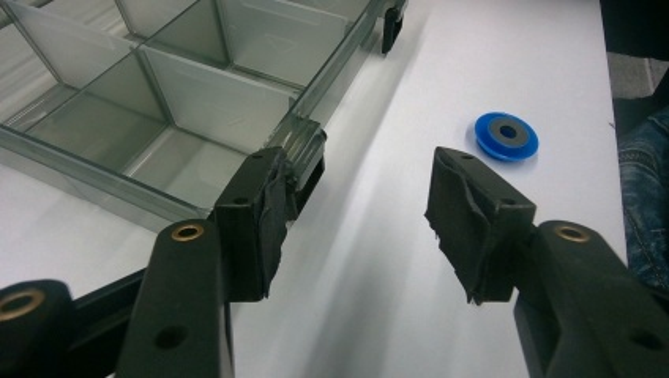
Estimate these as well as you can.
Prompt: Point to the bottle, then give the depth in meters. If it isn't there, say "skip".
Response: skip

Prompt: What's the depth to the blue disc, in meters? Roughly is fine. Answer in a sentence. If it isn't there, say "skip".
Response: The distance between the lens and the blue disc is 0.16 m.

